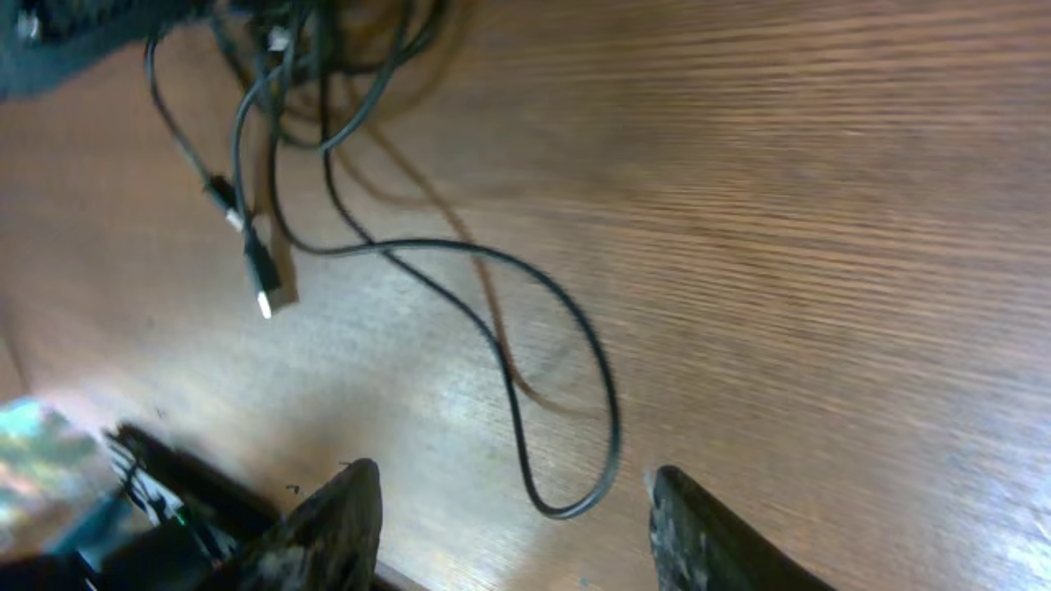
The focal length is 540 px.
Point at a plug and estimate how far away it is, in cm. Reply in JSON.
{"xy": [220, 189], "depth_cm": 28.3}
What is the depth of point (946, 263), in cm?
12.9
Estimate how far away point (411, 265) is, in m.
0.236
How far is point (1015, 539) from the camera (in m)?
0.138
